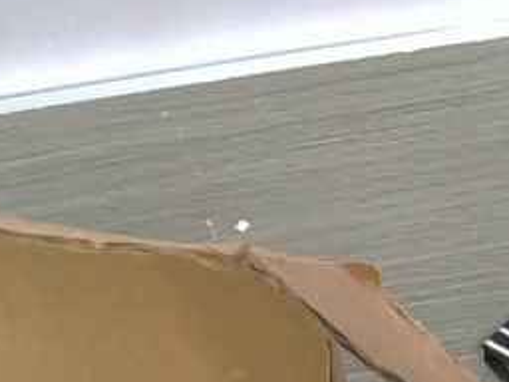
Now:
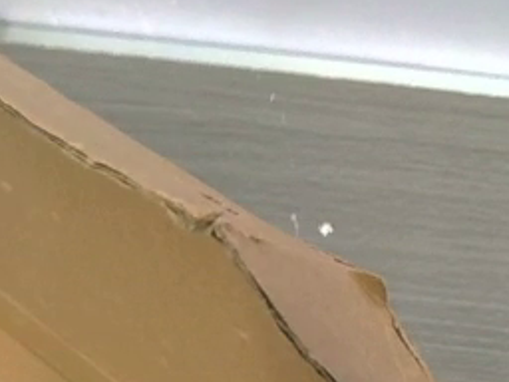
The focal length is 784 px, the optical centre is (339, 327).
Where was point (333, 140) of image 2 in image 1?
[232, 139]
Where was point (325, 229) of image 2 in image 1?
[241, 226]
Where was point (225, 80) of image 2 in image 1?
[116, 110]
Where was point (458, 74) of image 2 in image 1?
[342, 44]
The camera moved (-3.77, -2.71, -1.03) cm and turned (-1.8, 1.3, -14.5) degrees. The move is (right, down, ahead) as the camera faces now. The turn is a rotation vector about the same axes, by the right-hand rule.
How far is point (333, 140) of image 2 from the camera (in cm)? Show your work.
Same point in image 1: (232, 139)
Lens distortion: small
With the camera's turn undone = (232, 139) rotated by (1.8, -1.3, 14.5) degrees = (267, 89)
Shift in x = 267 - 333 = -66 px
Pixels from centre = 267 - 339 = -72 px
Depth = (focal length * move right - pixels from centre * move ahead) / shift = (784 * (-3.77) - (-72) * (-1.03)) / (-66) = (-2955.68 - 74.16) / (-66) = -3029.84 / (-66) = 45.9 cm
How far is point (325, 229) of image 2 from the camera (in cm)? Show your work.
Same point in image 1: (241, 226)
Lens distortion: small
With the camera's turn undone = (241, 226) rotated by (1.8, -1.3, 14.5) degrees = (254, 177)
Shift in x = 254 - 325 = -71 px
Pixels from centre = 254 - 339 = -85 px
Depth = (focal length * move right - pixels from centre * move ahead) / shift = (784 * (-3.77) - (-85) * (-1.03)) / (-71) = (-2955.68 - 87.55) / (-71) = -3043.23 / (-71) = 42.9 cm
